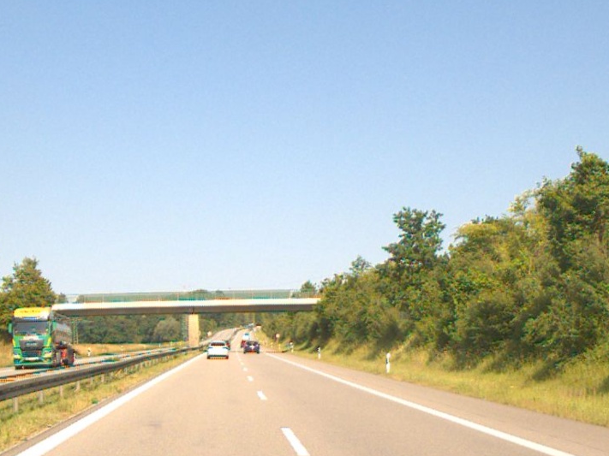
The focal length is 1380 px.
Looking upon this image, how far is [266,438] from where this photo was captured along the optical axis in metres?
21.6

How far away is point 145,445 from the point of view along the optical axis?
1966cm

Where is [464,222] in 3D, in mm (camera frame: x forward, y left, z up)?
(79092, -9081, 261)

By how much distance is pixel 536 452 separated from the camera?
1931 centimetres

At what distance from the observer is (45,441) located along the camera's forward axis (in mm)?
20087

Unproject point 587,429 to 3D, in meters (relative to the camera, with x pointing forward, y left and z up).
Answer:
(24.92, -5.11, -3.47)

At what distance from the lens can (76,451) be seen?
1851cm

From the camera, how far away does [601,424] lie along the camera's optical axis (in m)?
26.2

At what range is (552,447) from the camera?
2016 cm

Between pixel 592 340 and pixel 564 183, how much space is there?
6537mm

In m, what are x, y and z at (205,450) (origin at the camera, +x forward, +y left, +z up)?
(18.97, 1.37, -2.94)

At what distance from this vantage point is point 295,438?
21.5 m

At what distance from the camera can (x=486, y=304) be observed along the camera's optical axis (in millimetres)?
63298
